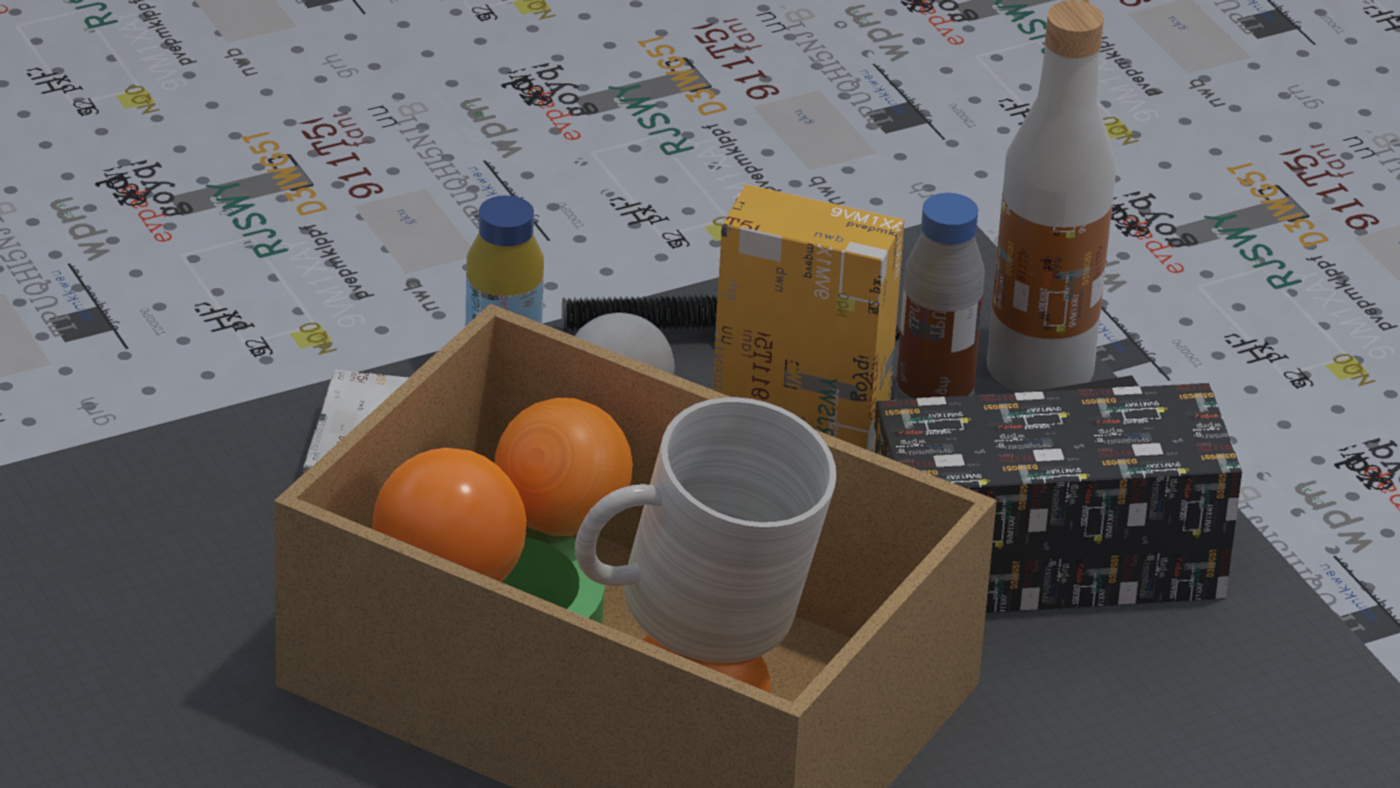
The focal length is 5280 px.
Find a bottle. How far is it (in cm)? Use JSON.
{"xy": [1055, 218], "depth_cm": 284.3}
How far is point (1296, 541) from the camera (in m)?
3.874
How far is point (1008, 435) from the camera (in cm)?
274.4
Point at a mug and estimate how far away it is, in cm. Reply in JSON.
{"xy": [720, 529], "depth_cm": 254.2}
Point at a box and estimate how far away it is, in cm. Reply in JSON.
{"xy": [1085, 488], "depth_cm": 272.0}
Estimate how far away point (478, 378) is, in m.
2.760
